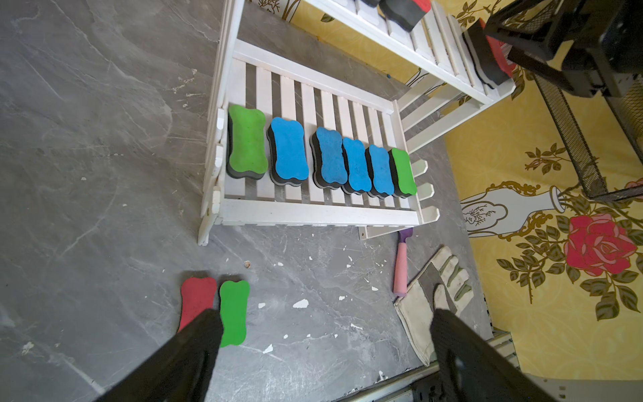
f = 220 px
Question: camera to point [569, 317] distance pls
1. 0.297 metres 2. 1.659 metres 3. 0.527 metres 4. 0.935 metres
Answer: 3

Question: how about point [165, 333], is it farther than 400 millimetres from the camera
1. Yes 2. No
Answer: 2

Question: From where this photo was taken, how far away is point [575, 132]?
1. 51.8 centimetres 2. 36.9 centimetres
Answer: 1

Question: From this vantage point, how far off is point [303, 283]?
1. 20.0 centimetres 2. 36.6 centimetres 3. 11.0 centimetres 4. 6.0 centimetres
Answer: 2

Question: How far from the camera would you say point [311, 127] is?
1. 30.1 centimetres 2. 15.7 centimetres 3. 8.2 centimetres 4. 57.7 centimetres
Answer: 1

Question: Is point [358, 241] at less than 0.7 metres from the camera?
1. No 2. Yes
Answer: 2

